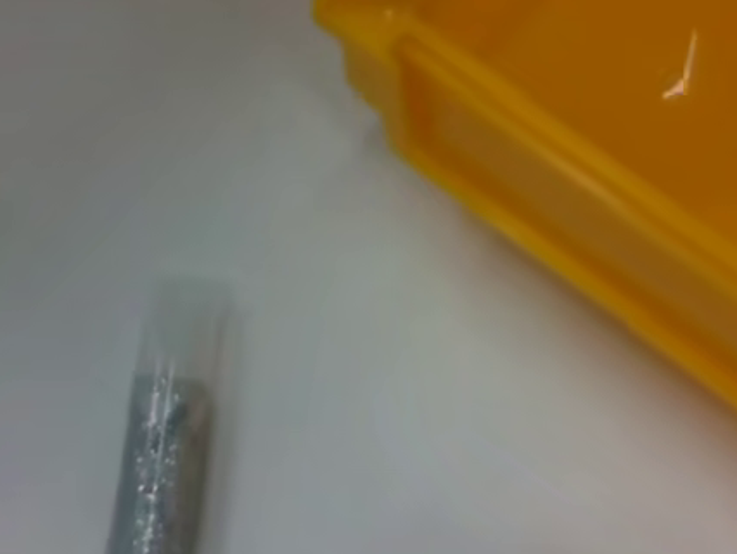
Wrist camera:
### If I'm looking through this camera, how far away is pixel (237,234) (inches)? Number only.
8.5

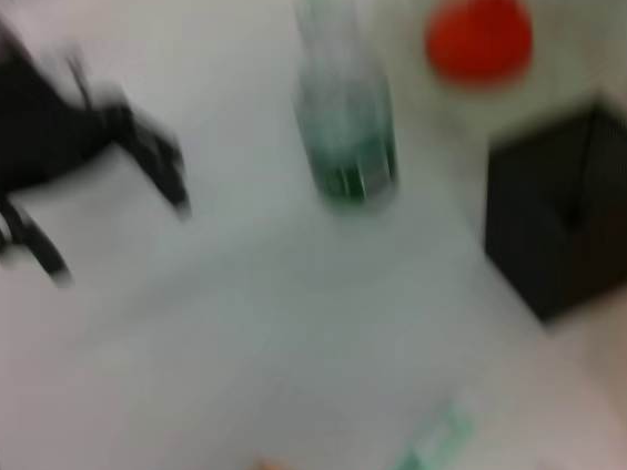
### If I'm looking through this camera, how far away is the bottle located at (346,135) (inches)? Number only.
17.6

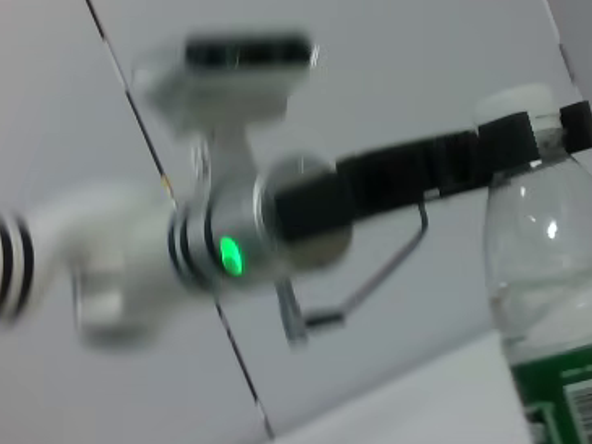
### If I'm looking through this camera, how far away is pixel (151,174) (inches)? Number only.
34.2

